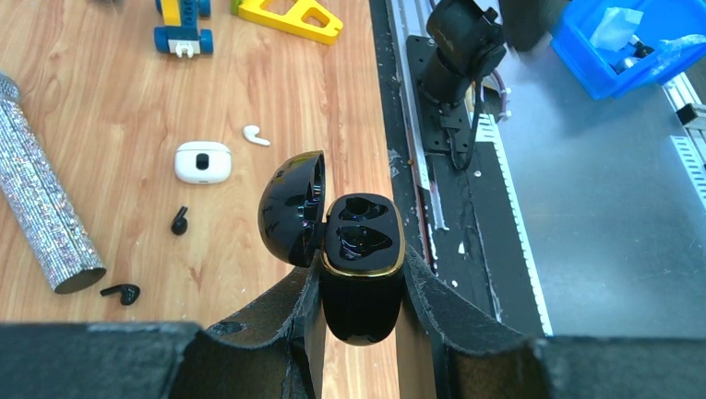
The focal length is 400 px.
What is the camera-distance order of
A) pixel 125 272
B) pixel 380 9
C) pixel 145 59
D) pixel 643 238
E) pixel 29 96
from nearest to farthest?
pixel 125 272 → pixel 29 96 → pixel 145 59 → pixel 643 238 → pixel 380 9

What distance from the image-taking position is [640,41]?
70.9 cm

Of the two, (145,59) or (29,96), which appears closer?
(29,96)

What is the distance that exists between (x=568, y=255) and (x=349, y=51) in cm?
39.1

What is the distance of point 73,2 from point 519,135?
0.58 meters

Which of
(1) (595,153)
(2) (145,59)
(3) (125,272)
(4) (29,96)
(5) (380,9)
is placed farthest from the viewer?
(5) (380,9)

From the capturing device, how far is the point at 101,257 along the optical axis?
14.19 inches

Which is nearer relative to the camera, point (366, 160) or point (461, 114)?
point (366, 160)

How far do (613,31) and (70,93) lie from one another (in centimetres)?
78.9

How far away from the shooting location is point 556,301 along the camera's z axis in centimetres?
44.6

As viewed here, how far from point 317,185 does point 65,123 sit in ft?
1.36

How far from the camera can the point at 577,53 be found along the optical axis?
0.62 m

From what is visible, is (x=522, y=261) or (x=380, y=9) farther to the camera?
(x=380, y=9)

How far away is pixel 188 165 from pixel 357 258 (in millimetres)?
339

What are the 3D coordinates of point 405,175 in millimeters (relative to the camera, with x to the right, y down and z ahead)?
(66, -30, 500)

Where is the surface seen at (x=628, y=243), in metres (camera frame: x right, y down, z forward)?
(0.366, 0.059, 0.511)

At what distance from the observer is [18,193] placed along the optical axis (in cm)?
33.2

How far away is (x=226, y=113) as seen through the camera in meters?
0.46

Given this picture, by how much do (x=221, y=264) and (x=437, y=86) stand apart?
0.34m

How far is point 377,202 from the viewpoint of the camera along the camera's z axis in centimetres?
12.3

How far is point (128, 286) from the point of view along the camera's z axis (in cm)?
34.5

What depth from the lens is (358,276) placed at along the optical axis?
3.75 inches

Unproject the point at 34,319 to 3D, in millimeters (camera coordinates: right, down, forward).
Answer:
(-259, 98, 329)
